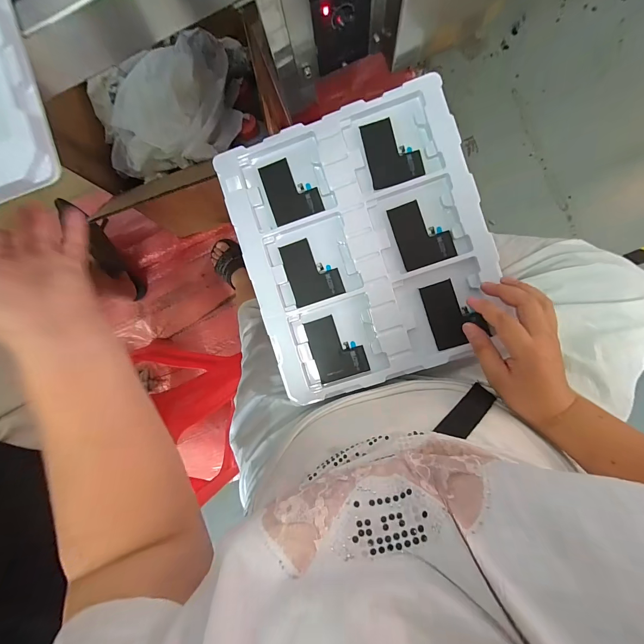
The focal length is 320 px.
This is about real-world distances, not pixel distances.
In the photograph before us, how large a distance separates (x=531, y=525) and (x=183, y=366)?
0.898 m

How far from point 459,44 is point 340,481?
118.5cm

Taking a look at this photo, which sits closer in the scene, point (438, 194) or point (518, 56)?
point (438, 194)

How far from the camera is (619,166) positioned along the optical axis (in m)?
0.922

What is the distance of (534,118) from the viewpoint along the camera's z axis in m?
0.907

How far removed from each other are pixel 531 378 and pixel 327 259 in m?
0.243

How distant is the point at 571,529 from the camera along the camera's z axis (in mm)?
150

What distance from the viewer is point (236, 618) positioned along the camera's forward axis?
0.146m

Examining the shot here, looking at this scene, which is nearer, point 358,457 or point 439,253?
point 358,457

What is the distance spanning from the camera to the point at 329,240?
15.04 inches

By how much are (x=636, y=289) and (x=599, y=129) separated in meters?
0.840

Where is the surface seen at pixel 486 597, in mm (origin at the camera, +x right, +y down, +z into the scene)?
(70, 117, 135)

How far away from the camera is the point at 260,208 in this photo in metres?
0.384

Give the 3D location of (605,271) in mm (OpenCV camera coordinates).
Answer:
(352, -62, 393)

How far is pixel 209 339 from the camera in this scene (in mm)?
1003

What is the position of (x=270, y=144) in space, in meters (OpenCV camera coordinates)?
(-0.062, -0.211, 0.378)

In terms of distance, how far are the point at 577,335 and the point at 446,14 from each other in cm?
96.6

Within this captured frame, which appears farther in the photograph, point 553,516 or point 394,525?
point 394,525

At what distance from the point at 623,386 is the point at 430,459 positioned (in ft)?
1.012

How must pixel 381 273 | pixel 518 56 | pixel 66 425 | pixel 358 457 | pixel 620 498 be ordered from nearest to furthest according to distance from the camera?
pixel 620 498 < pixel 66 425 < pixel 358 457 < pixel 381 273 < pixel 518 56

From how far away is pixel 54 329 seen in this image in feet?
0.677

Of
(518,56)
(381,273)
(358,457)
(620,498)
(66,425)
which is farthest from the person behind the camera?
(518,56)

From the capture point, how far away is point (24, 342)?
0.653ft
